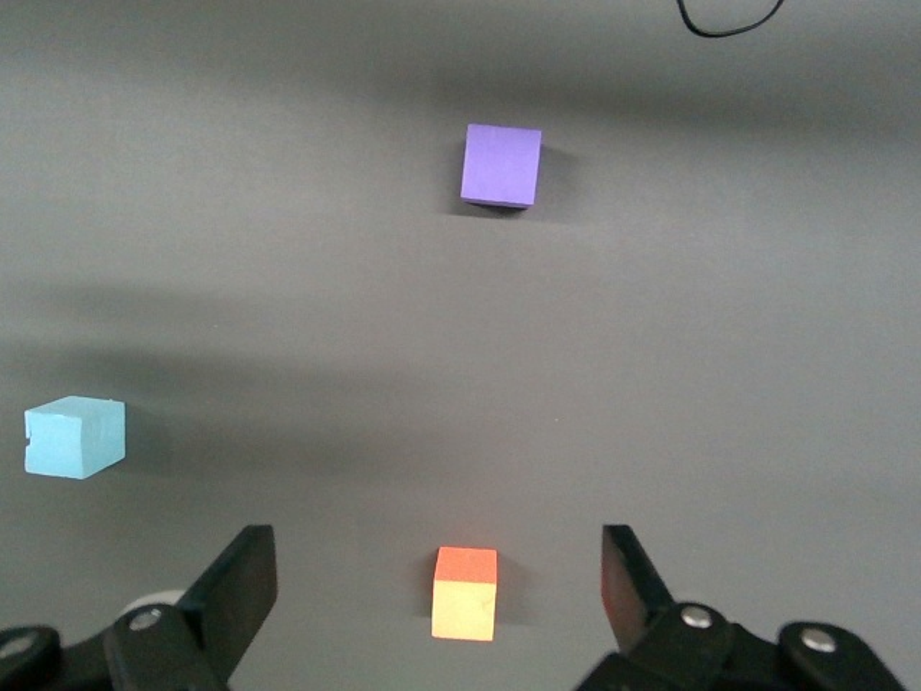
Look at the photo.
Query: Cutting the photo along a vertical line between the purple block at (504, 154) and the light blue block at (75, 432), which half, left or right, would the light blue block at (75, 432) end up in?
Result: left
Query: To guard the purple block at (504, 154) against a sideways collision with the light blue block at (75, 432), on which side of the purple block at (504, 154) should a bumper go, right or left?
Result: left
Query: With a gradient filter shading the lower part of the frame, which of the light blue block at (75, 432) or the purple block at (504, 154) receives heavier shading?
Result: the light blue block
